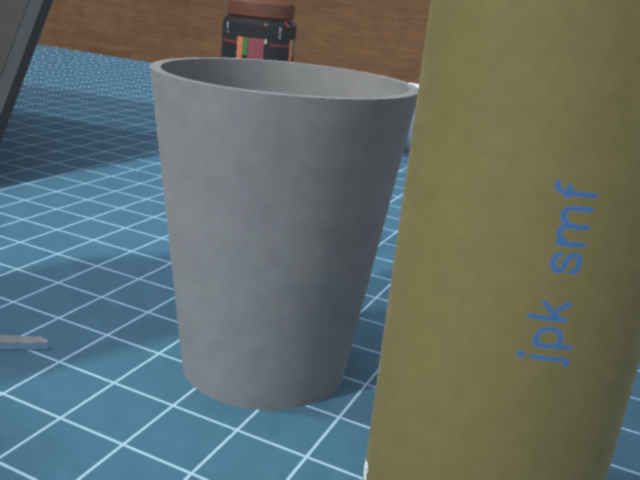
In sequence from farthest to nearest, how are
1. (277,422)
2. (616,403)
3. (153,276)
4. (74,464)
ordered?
(153,276) → (277,422) → (74,464) → (616,403)

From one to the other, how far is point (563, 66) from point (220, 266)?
0.387 ft

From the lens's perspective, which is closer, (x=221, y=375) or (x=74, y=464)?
(x=74, y=464)

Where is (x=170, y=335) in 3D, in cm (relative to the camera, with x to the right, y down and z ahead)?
(-5.5, 3.5, 25.9)

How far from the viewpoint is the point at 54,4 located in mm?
3571

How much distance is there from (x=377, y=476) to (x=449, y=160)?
0.07m

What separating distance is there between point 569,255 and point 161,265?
233 millimetres

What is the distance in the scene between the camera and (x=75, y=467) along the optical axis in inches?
7.35

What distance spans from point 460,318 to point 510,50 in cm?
4.8

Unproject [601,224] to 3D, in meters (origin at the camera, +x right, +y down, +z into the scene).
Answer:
(0.047, -0.003, 0.116)

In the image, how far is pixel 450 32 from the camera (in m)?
0.12

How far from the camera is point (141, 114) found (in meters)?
0.65

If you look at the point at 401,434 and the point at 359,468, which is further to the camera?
the point at 359,468

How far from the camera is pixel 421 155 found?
0.431 feet

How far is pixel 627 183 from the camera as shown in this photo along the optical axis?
11.4cm

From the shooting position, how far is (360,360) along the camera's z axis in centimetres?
25.6

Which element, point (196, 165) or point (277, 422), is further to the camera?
point (277, 422)

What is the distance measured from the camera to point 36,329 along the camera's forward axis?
254 mm

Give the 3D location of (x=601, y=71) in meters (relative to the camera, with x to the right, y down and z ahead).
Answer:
(0.043, -0.026, 0.108)

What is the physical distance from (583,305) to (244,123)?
0.316 feet

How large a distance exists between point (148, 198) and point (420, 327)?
11.98 inches

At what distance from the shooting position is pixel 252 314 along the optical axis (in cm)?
20.4

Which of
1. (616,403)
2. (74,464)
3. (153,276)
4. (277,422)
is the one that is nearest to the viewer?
(616,403)
